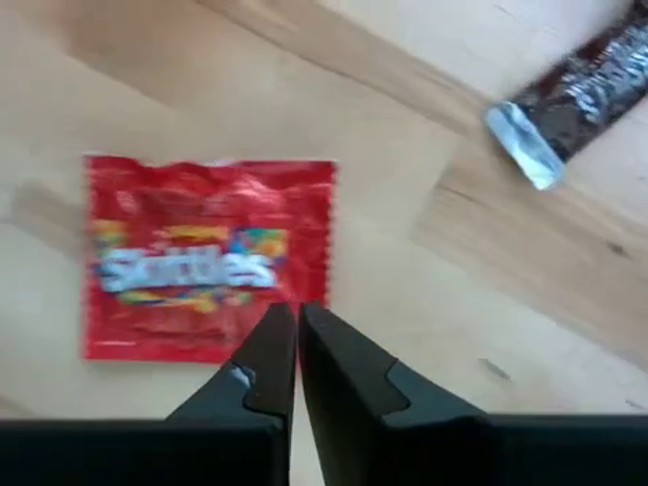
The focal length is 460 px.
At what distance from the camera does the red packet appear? Roughly 6.2 inches from the viewpoint.
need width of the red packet It measures about 3.3 inches.
